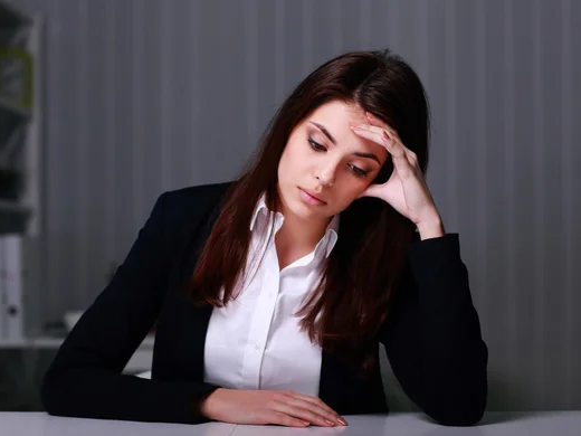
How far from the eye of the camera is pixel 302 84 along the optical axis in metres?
1.35

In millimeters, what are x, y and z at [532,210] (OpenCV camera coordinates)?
(985, -30, 3332)

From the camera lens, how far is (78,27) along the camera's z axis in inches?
134

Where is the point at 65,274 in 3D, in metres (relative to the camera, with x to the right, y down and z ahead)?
(-0.94, 0.23, 3.37)

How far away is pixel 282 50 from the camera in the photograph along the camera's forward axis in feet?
11.1

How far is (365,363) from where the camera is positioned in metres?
1.32

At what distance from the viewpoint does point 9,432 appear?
0.98 meters

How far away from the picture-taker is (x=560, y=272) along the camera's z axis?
11.0 ft

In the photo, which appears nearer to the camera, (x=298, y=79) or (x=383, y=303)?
(x=383, y=303)

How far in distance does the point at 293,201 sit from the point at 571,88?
2393 mm

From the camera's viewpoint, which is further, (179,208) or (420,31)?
(420,31)

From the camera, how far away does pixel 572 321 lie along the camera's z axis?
3.37m

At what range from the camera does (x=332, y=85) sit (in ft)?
4.28

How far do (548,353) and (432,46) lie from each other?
1.36 m

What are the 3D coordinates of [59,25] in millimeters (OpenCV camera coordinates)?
(-964, -805, 3388)

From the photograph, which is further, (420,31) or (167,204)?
(420,31)

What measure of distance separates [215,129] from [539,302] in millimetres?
1511

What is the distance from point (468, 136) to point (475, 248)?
18.0 inches

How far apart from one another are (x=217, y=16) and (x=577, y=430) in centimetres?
271

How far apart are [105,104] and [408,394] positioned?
2366mm

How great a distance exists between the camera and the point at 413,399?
1.31m
